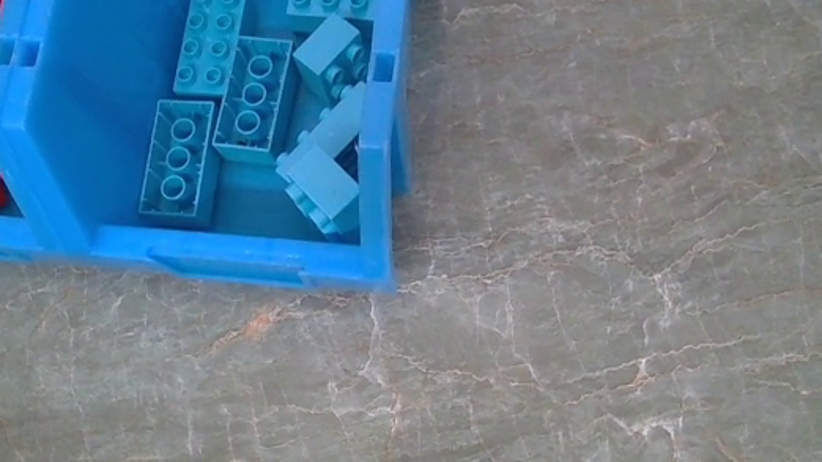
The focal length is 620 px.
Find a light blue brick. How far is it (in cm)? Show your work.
Location: (183, 163)
Opposite edges: (149, 157), (217, 167)
Size in pixels = √((217 - 149)² + (167 - 157)²) = 69 px
Actual size ≈ 3.7 cm
Distance from the camera = focal length × actual size / size in pixels = 620 × 3.7 / 69 = 33.2 cm
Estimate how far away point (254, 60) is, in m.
0.328
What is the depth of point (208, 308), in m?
0.332
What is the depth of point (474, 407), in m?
0.308
